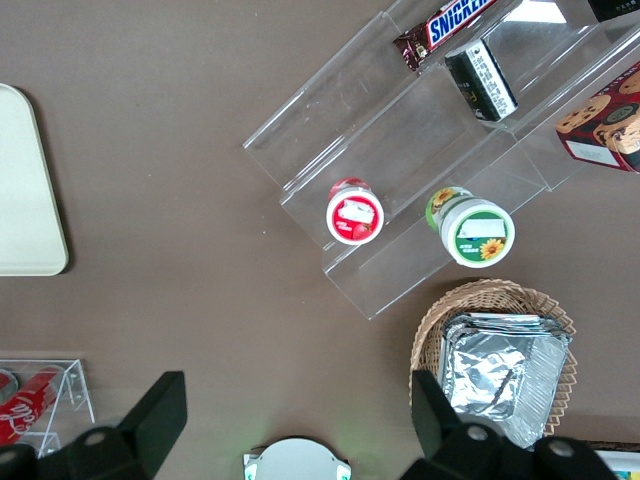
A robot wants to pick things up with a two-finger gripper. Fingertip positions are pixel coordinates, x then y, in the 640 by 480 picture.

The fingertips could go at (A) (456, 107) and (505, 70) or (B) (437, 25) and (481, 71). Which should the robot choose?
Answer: A

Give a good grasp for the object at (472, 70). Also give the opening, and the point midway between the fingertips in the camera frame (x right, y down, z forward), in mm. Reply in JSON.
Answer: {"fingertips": [[438, 98], [515, 64]], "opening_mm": 80, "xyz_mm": [151, -158, 381]}

